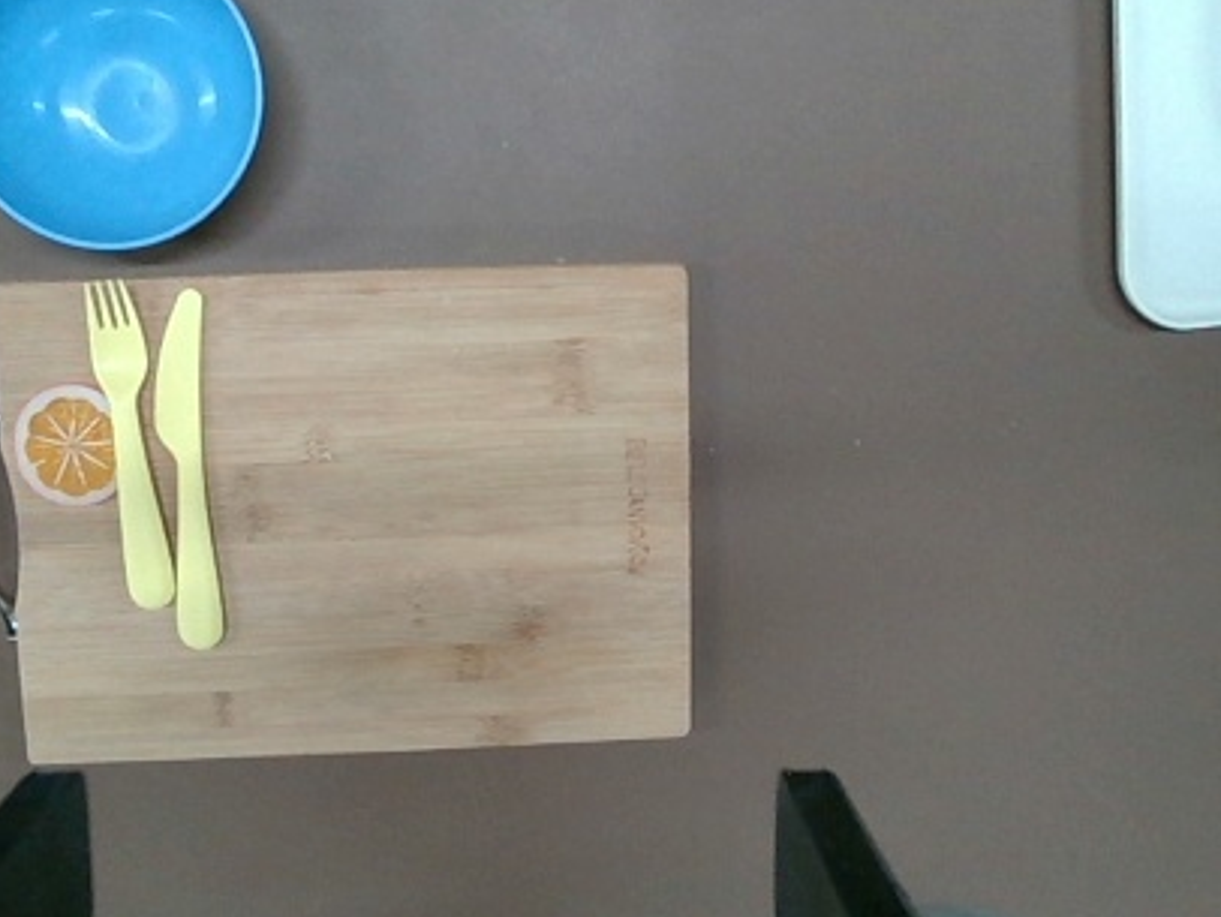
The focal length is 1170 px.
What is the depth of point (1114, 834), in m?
0.612
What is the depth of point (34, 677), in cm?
56.3
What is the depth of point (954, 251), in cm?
57.3
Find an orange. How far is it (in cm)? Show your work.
Position in the image: (67, 464)
Edge pixels: (64, 386), (64, 503)
Size in pixels = 503 - 386 = 117 px
Real size: about 5.6 cm
Distance from the camera = focal length * real size / size in pixels = 1170 * 5.6 / 117 = 56.0 cm
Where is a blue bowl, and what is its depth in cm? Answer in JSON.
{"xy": [100, 64], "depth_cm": 52.9}
